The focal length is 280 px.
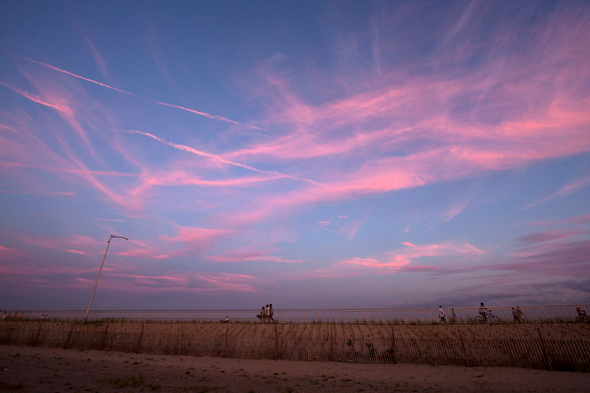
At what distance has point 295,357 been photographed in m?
22.8

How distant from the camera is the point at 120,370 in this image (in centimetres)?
1817

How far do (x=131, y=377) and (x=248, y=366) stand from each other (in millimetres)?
7898

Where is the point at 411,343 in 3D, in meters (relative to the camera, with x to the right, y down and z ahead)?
(8.94, 11.31, 21.80)

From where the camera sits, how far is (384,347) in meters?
22.5

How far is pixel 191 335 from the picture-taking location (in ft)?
86.9

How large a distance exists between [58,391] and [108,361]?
9.95 m

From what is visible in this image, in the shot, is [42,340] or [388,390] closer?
[388,390]

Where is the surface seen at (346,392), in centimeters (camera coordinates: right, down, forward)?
(262, 1003, 1446)

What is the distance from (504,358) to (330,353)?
1212 cm

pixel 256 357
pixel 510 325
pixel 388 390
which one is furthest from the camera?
pixel 510 325

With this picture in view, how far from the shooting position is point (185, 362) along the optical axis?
2214cm

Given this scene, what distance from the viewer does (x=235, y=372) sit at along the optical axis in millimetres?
18828

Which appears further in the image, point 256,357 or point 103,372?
point 256,357

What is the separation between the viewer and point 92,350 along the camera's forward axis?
1032 inches

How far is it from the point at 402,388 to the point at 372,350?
685cm

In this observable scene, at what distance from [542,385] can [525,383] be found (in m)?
0.79

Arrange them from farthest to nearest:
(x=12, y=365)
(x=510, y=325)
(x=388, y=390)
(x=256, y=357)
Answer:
(x=510, y=325), (x=256, y=357), (x=12, y=365), (x=388, y=390)

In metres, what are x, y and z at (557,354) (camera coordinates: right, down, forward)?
(17.46, 10.51, 18.83)

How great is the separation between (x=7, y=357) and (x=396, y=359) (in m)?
28.8

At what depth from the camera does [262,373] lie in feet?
62.3

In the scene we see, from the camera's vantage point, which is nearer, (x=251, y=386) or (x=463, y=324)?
(x=251, y=386)

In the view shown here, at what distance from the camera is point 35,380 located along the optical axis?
47.1 ft
